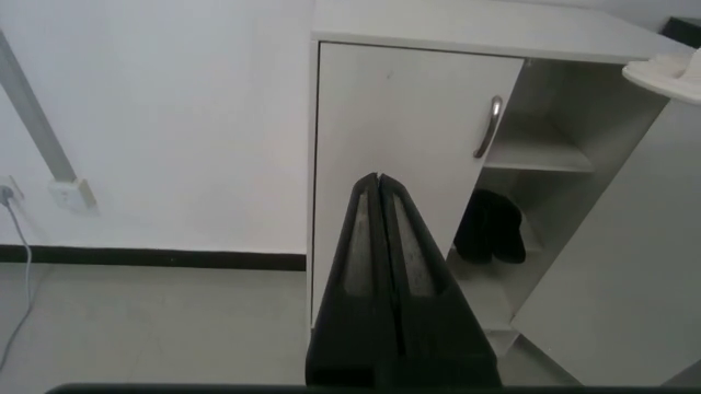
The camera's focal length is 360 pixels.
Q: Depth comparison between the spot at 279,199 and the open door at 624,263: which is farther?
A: Between the open door at 624,263 and the spot at 279,199, the one that lies farther from the camera is the spot at 279,199.
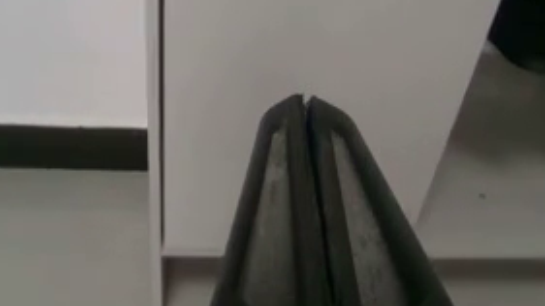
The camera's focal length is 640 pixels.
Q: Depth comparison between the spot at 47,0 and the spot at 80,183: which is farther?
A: Between the spot at 80,183 and the spot at 47,0, the one that lies farther from the camera is the spot at 80,183.
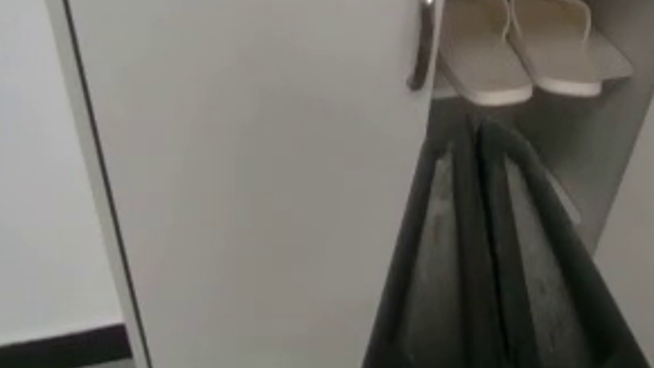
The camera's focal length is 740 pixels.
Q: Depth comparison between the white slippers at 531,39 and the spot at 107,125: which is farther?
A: Between the spot at 107,125 and the white slippers at 531,39, the one that lies farther from the camera is the white slippers at 531,39.
